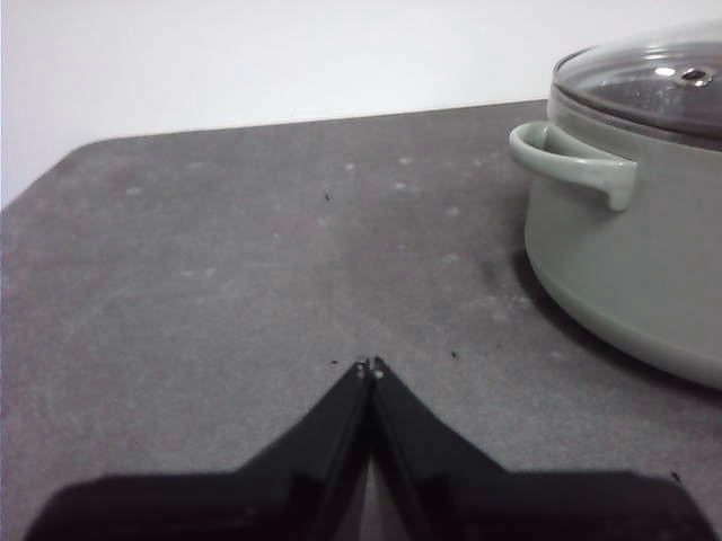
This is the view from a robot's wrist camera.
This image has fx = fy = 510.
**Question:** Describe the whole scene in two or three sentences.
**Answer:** A pale grey-green pot with a clear lid sits at the right side of a mottled dark grey surface, partly cut off by the edge of the photo. The rest of the surface is mostly empty apart from a few small dark specks, with a plain white background behind it. The dark fingers of a gripper meet near the bottom of the view.

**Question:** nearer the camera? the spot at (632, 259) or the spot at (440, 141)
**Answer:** the spot at (632, 259)

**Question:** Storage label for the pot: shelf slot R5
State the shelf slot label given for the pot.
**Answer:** The pot's shelf slot label is R5.

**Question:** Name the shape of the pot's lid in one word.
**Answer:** Round

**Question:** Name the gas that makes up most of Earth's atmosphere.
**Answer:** Nitrogen makes up most of Earth's atmosphere.

